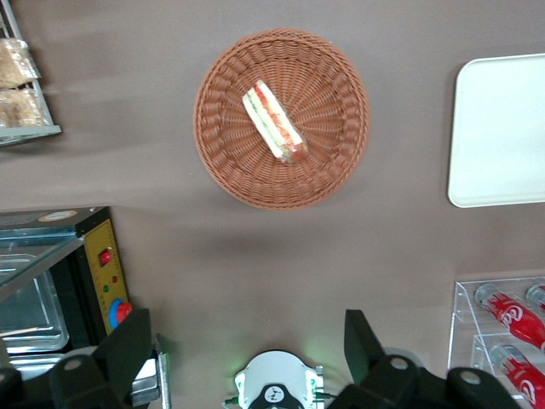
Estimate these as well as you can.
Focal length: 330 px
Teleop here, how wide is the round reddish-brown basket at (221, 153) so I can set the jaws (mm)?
292 mm, roughly.
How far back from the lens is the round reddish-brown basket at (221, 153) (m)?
Looks like 0.591 m.
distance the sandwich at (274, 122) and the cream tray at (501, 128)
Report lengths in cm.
roughly 42.0 cm
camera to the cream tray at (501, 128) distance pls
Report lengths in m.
The camera is 0.596 m from the cream tray at (501, 128).
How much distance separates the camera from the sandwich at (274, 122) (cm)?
Depth: 52.1 cm.
